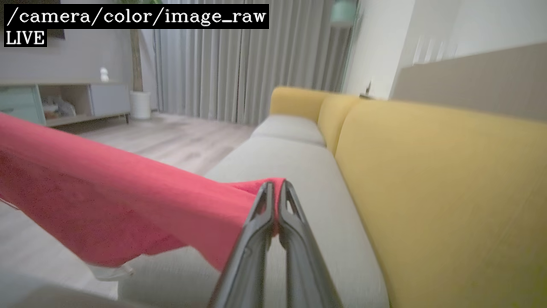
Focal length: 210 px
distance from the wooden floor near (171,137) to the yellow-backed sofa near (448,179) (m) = 2.40
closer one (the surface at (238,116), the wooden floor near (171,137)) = wooden floor near (171,137)
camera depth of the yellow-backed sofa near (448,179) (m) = 0.38
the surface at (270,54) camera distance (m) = 3.08
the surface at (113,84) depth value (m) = 2.21
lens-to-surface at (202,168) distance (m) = 1.61
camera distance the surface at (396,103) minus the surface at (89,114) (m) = -1.25
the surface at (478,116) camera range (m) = 0.43
